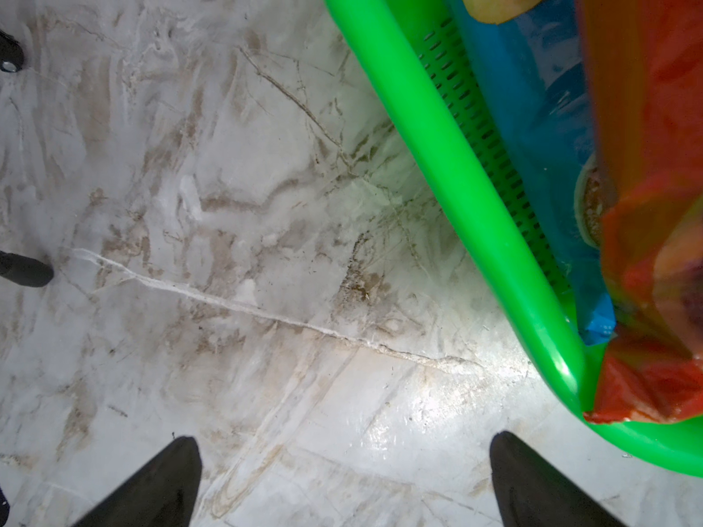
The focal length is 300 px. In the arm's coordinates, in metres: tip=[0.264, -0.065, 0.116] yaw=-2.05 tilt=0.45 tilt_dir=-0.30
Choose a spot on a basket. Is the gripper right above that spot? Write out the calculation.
Basket: at (401, 36)
Spot straight below the gripper: (358, 353)
Gap right in the image ≈ 0.018 m
Gap up in the image ≈ 0.122 m
Image right, in the arm's axes = (cos(yaw), sin(yaw)) = (cos(-2.05), sin(-2.05)) = (-0.461, -0.887)
Image up, in the arm's axes = (-sin(yaw), cos(yaw)) = (0.887, -0.461)
Move = gap right × image right + gap up × image up = 0.018 × (-0.461, -0.887) + 0.122 × (0.887, -0.461) = (0.100, -0.072) m
Target = tip + move = (0.264, -0.065) + (0.100, -0.072) = (0.364, -0.137) m
Distance to move = √(0.100² + (-0.072)²) = 0.123 m
Lined up (within 0.02 m)? 0.123 ≥ 0.02, so no
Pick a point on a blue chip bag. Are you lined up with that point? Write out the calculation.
Blue chip bag: at (526, 51)
Spot straight below the gripper: (358, 353)
Gap right in the image ≈ 0.069 m
Gap up in the image ≈ 0.133 m
Image right, in the arm's axes = (cos(yaw), sin(yaw)) = (cos(-2.05), sin(-2.05)) = (-0.461, -0.887)
Image up, in the arm's axes = (-sin(yaw), cos(yaw)) = (0.887, -0.461)
Move = gap right × image right + gap up × image up = 0.069 × (-0.461, -0.887) + 0.133 × (0.887, -0.461) = (0.086, -0.123) m
Target = tip + move = (0.264, -0.065) + (0.086, -0.123) = (0.350, -0.188) m
Distance to move = √(0.086² + (-0.123)²) = 0.150 m
Lined up (within 0.02 m)? 0.150 ≥ 0.02, so no
